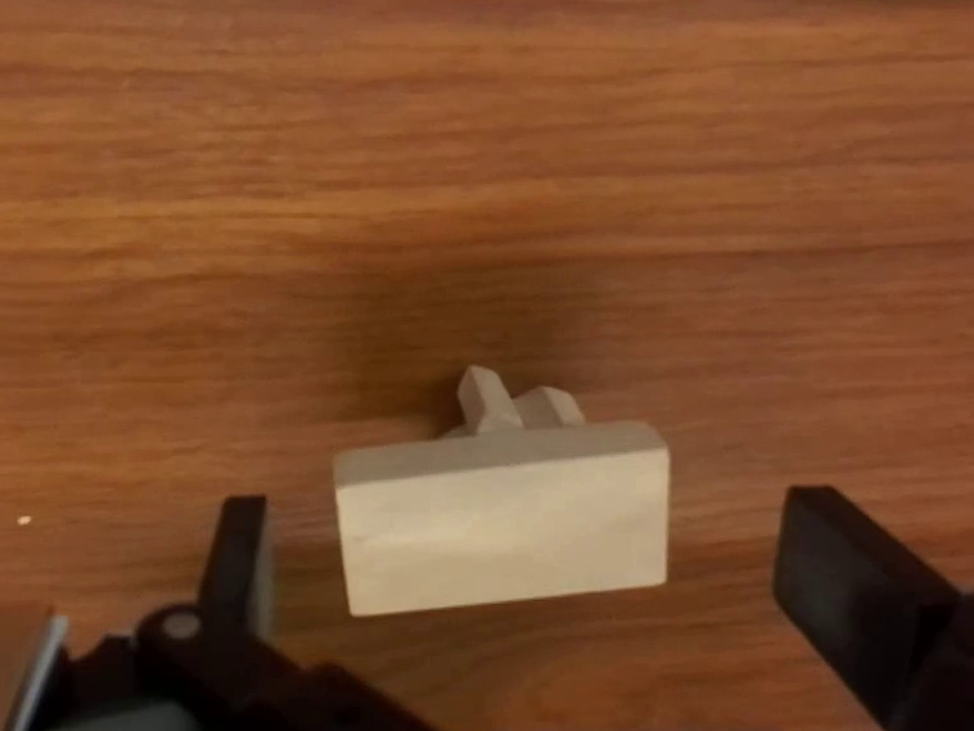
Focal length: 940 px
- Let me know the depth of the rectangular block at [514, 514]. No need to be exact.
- 162 mm
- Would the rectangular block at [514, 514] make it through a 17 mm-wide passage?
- no
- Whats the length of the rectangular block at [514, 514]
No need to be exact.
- 56 mm
